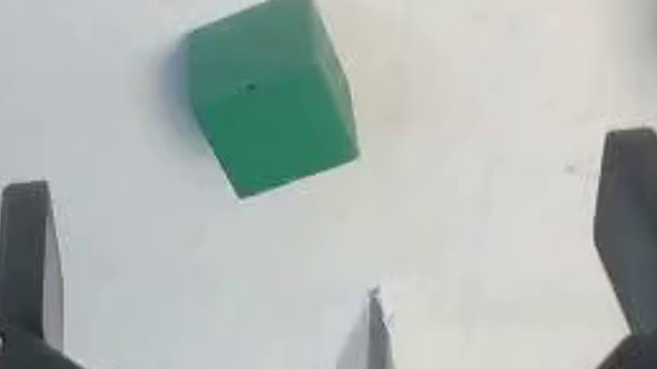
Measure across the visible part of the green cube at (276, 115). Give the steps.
Physical size: about 6.7 cm
Endpoints: (237, 14), (301, 178)
Size in the image = sqrt((301 - 237)^2 + (178 - 14)^2) = 176 px
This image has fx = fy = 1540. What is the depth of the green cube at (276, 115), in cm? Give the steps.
Depth = focal length * physical size / size in the image = 1540 * 6.7 / 176 = 58.6 cm
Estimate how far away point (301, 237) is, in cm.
67.9
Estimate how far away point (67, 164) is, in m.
0.652
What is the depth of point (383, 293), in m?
0.702
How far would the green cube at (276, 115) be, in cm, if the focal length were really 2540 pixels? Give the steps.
Depth = focal length * physical size / size in the image = 2540 * 6.7 / 176 = 96.7 cm
